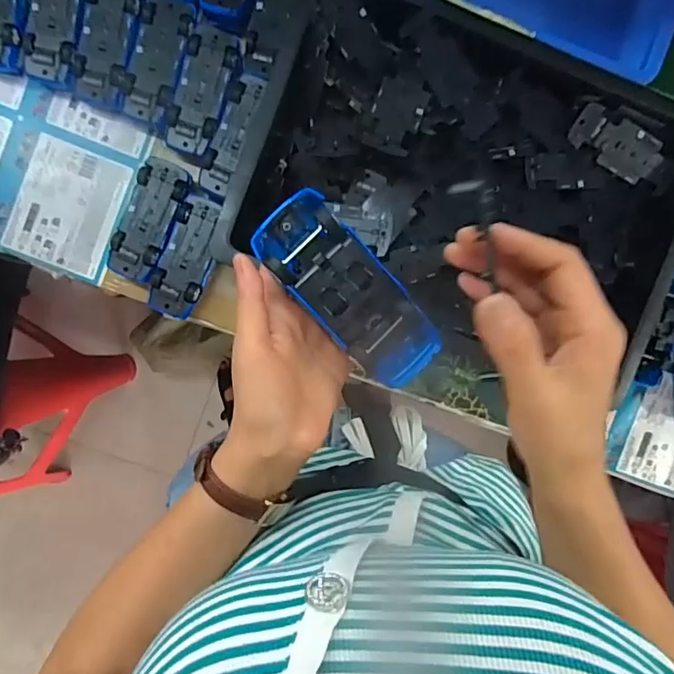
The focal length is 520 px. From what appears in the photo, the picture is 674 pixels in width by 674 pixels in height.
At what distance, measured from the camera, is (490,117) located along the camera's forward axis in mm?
530

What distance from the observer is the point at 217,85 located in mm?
553

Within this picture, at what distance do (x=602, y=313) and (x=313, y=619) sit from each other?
18.8cm

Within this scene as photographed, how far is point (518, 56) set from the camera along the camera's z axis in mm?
529

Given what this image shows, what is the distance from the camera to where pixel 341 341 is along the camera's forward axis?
0.319 metres

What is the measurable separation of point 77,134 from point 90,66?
0.076 metres

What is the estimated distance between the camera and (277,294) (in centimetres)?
31.8

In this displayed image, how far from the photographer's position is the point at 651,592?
1.061 ft

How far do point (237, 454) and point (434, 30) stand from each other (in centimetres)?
46.0

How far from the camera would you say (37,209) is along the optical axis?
0.582 m

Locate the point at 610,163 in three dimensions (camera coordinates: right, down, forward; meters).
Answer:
(0.288, -0.183, 0.558)

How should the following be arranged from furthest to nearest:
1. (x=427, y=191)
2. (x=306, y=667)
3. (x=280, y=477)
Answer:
(x=427, y=191)
(x=280, y=477)
(x=306, y=667)

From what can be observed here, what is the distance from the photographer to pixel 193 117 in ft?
1.811

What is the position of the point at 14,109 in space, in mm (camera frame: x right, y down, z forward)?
(-368, -259, 582)

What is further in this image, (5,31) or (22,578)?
(22,578)

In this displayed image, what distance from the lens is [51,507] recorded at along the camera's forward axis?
61.80 inches

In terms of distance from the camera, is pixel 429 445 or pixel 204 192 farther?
pixel 204 192

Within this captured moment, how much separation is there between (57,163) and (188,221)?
6.97 inches

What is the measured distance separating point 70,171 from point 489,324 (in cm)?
54.5

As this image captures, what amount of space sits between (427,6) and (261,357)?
1.406 feet

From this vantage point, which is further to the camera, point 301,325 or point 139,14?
point 139,14

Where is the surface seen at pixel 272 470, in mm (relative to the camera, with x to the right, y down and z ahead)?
(-38, 78, 298)

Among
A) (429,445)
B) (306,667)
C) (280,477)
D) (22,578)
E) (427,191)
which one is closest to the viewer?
(306,667)
